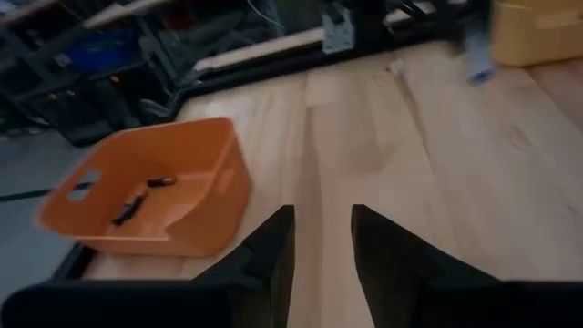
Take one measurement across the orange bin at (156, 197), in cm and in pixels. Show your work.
Real size ≈ 21.5 cm
Opposite edges: (41, 209), (249, 182)
Size in the image = √((249 - 41)² + (209 - 182)²) = 210 px
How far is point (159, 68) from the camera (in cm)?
226.9
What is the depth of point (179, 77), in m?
3.076
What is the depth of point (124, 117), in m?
2.451
